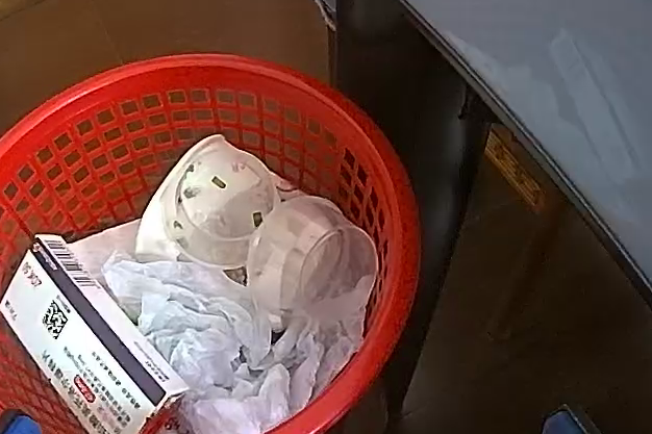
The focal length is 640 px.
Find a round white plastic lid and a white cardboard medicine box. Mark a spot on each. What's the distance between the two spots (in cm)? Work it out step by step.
Round white plastic lid: pixel (209, 206), depth: about 29.7 cm
White cardboard medicine box: pixel (95, 352), depth: about 25.2 cm
Gap across the image: about 7.5 cm
Depth gap = 29.7 - 25.2 = 4.5 cm
Distance = sqrt(gap across the image^2 + depth gap^2) = sqrt(7.5^2 + 4.5^2) = 8.7 cm
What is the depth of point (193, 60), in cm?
30.6
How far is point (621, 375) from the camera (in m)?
0.77
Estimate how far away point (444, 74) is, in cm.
29.7
